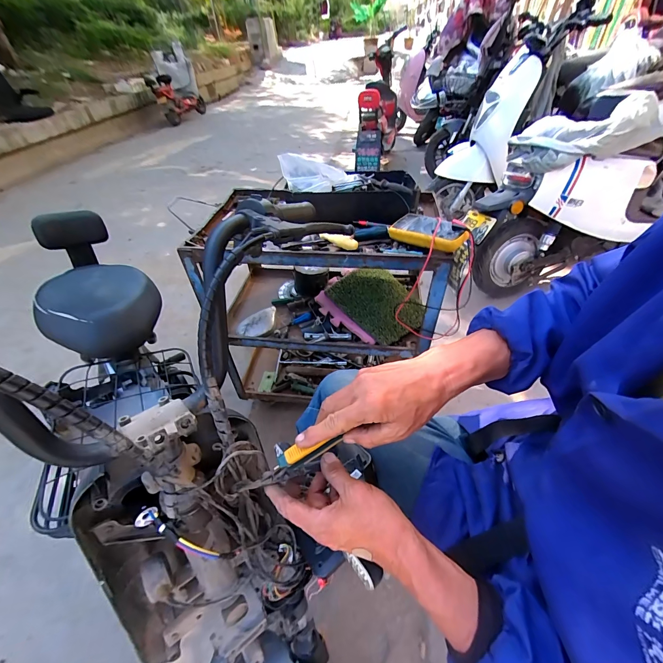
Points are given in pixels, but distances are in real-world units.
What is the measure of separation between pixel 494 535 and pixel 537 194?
1313 millimetres

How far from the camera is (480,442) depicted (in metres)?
0.451

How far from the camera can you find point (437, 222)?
0.710 m

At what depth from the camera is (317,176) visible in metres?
0.812

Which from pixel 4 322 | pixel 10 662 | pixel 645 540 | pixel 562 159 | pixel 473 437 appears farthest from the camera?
pixel 4 322

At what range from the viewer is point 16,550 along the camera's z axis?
34.70 inches

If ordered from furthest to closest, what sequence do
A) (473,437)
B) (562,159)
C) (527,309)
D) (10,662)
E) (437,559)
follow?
(562,159)
(10,662)
(473,437)
(527,309)
(437,559)

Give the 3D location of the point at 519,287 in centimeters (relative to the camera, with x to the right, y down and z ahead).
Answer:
(93.2, -21.8, 154.6)

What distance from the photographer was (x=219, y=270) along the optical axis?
0.310 meters

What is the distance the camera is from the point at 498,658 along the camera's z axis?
247 mm

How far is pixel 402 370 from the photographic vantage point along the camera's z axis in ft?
1.124

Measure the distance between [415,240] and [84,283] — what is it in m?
0.735

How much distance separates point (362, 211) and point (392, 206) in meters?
0.074

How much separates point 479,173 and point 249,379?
5.471ft

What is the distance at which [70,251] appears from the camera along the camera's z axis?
923 millimetres

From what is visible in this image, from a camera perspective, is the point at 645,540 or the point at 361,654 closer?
the point at 645,540

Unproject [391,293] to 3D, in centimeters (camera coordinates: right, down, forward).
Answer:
(19.3, -12.3, 101.0)

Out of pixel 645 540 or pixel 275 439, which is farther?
pixel 275 439

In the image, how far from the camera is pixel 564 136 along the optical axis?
1.149 metres

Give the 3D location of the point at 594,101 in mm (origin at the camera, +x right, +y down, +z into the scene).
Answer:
(1331, -1167, 1583)

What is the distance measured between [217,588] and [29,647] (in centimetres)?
81.4

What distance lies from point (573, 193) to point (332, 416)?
1445mm

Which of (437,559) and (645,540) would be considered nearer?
(645,540)
